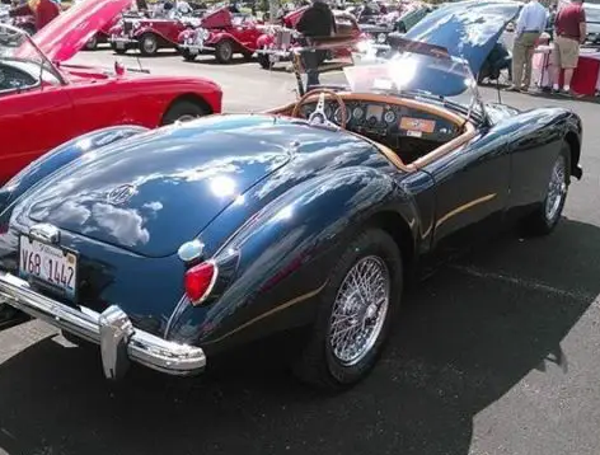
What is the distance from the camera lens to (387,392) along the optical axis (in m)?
3.05

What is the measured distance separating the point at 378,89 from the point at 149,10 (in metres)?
22.8

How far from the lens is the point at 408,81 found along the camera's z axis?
4.33 m

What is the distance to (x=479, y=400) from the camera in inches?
119

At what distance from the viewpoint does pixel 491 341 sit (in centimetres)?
354

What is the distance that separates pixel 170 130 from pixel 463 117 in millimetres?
1659

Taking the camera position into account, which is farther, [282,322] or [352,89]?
[352,89]

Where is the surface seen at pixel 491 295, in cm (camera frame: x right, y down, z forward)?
(109, 39, 407)

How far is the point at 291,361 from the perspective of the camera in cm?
279

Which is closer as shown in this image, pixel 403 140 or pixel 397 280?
pixel 397 280

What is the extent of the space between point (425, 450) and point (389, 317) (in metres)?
0.69

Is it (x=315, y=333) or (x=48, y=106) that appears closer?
(x=315, y=333)

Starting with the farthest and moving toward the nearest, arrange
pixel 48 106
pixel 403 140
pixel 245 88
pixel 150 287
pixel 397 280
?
pixel 245 88, pixel 48 106, pixel 403 140, pixel 397 280, pixel 150 287

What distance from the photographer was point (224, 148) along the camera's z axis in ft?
10.6

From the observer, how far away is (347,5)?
48327 millimetres

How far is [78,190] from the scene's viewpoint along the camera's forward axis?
9.91ft

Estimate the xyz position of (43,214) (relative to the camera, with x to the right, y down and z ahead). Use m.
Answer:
(-1.07, -0.06, 2.94)

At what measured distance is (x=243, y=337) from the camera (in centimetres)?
249

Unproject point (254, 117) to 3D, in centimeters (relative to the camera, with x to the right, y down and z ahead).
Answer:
(-24, -58, 377)

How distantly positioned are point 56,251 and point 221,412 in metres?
0.91

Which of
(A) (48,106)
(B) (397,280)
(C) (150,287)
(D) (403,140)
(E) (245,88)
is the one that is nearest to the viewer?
(C) (150,287)

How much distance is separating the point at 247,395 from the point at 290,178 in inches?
36.5

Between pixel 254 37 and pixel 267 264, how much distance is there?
16.5 meters
